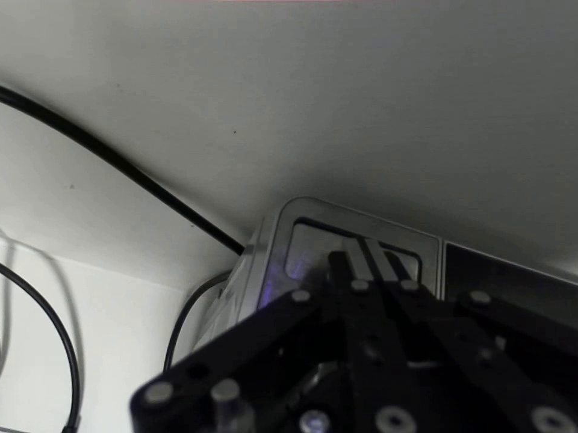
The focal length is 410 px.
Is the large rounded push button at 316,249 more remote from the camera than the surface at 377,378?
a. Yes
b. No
a
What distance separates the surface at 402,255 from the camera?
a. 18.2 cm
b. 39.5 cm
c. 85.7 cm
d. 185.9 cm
a
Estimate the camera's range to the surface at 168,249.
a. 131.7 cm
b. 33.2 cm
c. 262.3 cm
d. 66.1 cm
b
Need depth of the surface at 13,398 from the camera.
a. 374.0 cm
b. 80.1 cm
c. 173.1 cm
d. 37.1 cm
d
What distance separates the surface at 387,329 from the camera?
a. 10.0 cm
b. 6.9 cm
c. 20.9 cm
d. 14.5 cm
a
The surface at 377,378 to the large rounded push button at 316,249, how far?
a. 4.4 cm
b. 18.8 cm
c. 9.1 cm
c
